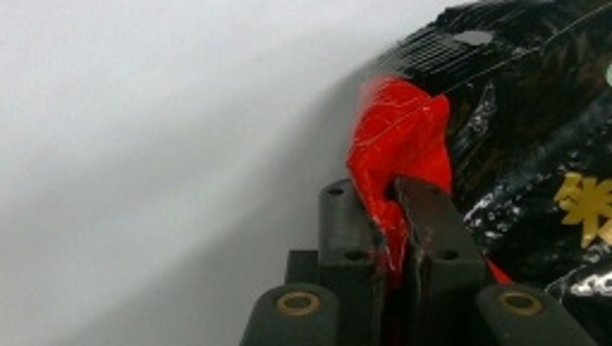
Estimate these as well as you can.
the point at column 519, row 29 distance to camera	10.7 cm
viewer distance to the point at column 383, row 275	8.1 cm
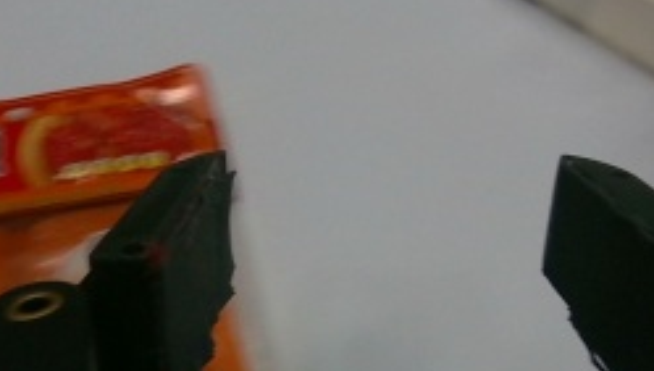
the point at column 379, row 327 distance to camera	24.2 cm
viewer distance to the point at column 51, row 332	6.3 cm
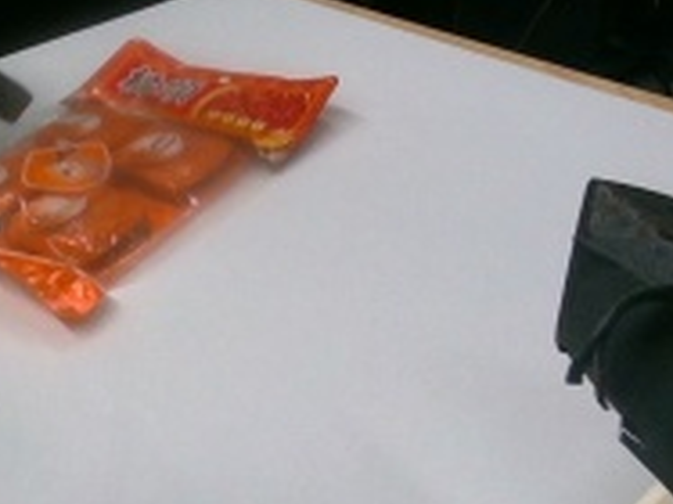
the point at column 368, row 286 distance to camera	38.8 cm
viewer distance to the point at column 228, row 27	65.9 cm
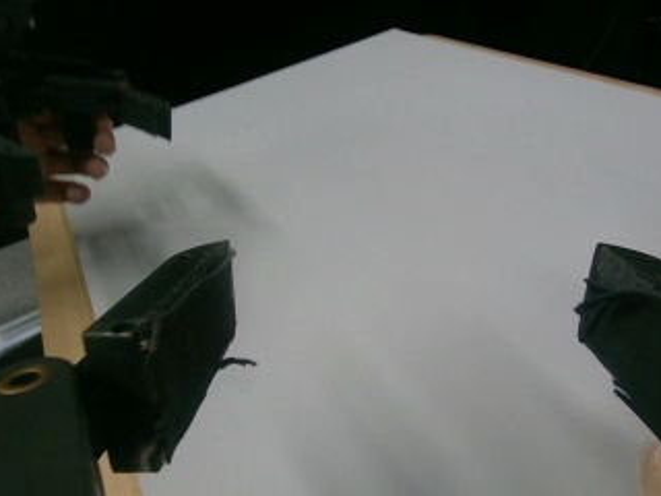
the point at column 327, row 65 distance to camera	60.1 cm
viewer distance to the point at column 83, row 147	32.9 cm
